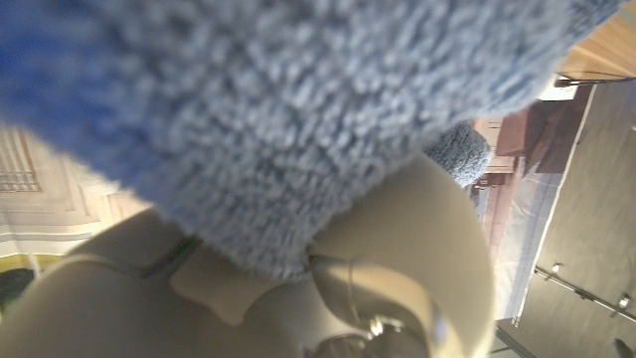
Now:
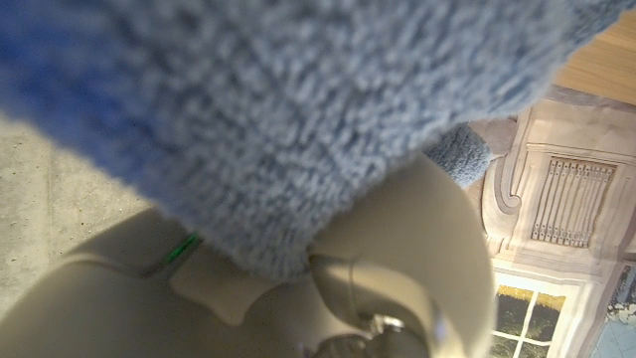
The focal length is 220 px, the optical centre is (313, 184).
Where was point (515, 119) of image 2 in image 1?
hidden
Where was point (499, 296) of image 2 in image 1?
hidden
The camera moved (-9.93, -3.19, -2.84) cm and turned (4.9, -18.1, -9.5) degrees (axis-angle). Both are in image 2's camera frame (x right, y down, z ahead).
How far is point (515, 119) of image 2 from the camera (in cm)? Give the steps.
Match in image 1: hidden, so can't triangulate
Depth by eye ~ 48.9 cm
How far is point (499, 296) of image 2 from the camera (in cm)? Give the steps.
Match in image 1: hidden, so can't triangulate
Depth by eye ~ 55.6 cm
